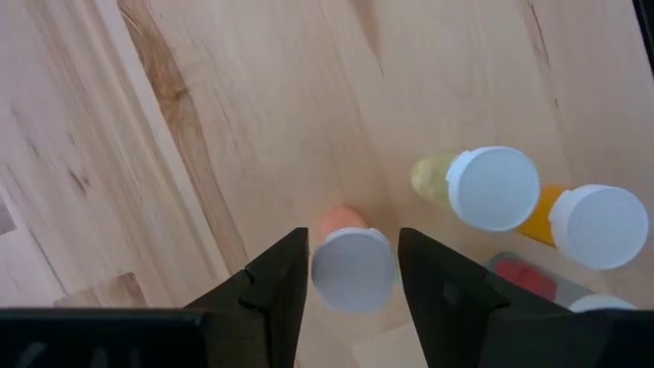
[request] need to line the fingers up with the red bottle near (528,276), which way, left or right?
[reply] right
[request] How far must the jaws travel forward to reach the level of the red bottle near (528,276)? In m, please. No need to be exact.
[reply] 0.03
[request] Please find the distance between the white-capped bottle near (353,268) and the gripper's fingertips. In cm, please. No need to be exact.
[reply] 1
